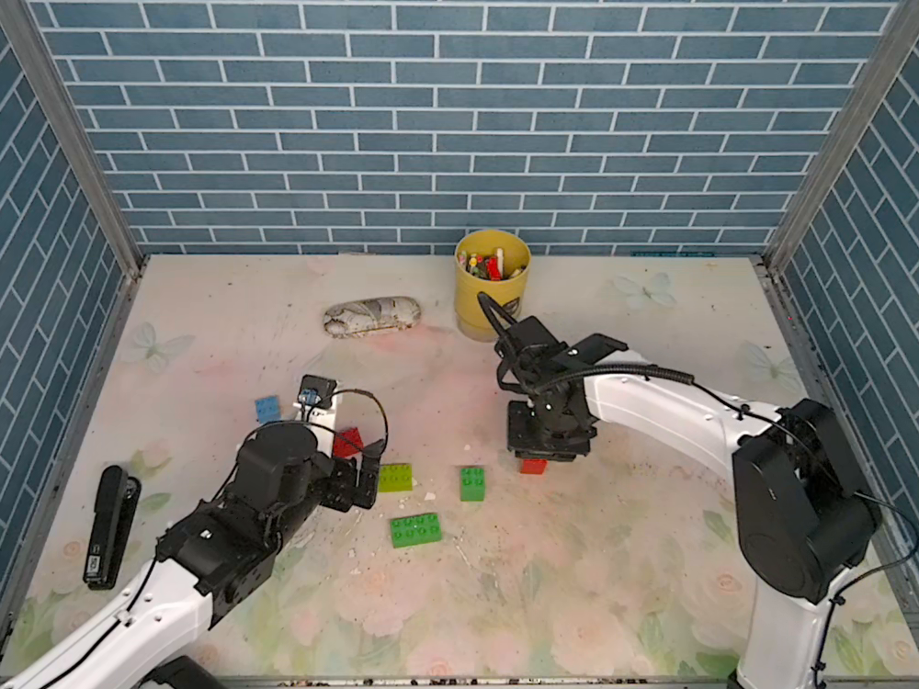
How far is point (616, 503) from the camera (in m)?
0.940
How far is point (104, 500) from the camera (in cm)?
88.8
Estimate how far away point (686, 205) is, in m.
1.187
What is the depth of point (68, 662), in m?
0.472
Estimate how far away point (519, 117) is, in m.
1.047
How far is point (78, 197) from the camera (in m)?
1.103
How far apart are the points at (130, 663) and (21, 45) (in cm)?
83.3
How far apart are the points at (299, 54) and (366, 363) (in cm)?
47.6
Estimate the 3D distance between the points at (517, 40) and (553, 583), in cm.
73.8
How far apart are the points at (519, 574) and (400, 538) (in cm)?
16.2
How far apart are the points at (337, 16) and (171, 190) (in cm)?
43.3
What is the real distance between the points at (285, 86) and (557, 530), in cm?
74.5
